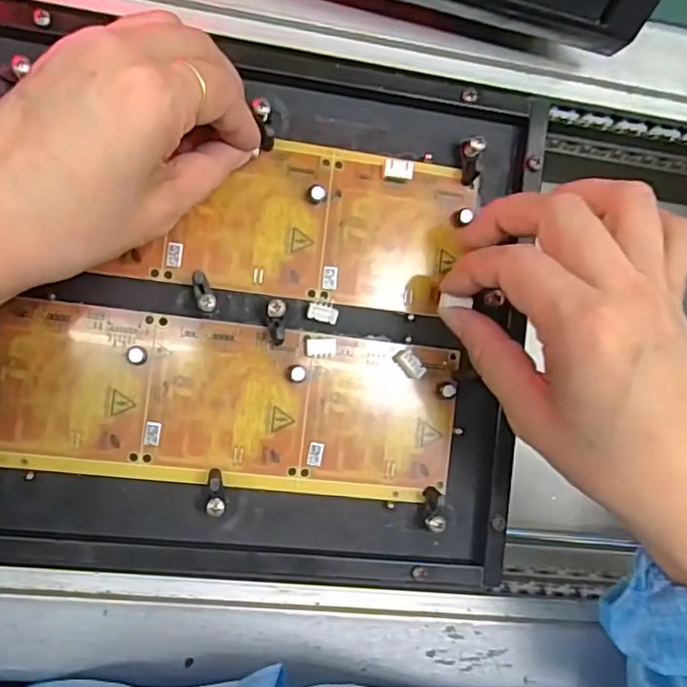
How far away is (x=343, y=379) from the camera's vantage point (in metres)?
0.287

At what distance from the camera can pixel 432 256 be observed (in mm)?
297

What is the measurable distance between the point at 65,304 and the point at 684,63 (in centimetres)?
31.7

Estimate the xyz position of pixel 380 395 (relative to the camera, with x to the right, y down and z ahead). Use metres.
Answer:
(0.017, 0.025, 0.291)

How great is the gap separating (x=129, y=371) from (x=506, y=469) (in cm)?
18.0

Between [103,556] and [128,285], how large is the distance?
119mm

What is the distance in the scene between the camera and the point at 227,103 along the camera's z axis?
0.223 m

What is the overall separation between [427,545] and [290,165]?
190 millimetres

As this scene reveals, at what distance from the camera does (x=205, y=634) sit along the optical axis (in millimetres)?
263

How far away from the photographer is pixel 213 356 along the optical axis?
275 millimetres

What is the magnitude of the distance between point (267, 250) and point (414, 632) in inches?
7.41

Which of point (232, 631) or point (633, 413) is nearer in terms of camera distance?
point (633, 413)

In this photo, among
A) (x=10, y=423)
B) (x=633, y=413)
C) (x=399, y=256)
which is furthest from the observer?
(x=399, y=256)

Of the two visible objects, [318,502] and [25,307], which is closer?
[25,307]

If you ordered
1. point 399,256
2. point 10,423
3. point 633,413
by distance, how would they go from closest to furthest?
point 633,413 < point 10,423 < point 399,256

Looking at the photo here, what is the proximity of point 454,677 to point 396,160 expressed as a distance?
240mm

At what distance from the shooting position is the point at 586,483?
229mm

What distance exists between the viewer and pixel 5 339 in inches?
10.07

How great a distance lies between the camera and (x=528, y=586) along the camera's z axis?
30.9 cm

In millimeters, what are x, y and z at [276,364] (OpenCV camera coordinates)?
(-31, 10, 281)

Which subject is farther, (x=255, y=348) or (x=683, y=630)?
(x=255, y=348)

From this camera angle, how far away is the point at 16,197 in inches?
7.50

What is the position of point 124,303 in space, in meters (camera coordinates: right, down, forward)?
(-0.098, -0.018, 0.270)
